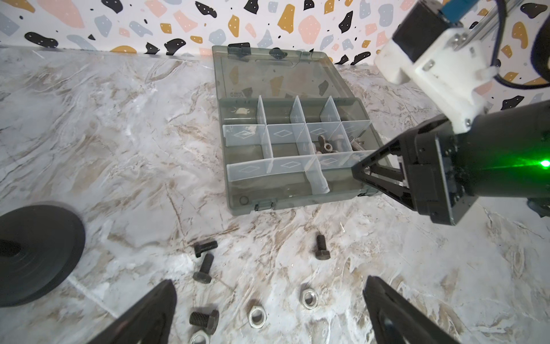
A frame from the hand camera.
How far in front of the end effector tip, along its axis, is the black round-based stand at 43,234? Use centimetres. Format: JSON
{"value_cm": 12.7}
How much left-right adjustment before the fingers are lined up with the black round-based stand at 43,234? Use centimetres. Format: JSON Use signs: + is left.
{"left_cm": 29.1}
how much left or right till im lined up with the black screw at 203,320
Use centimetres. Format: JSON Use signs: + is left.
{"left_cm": 8.4}
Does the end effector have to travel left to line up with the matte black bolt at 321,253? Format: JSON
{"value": false}
